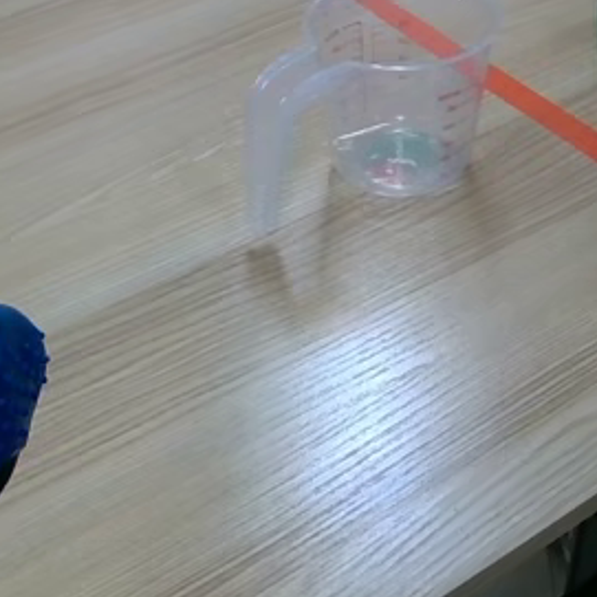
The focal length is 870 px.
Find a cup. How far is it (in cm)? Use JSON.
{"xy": [404, 109], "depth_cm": 40.0}
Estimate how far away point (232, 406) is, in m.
0.365
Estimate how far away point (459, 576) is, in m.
0.304
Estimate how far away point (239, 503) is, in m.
0.332
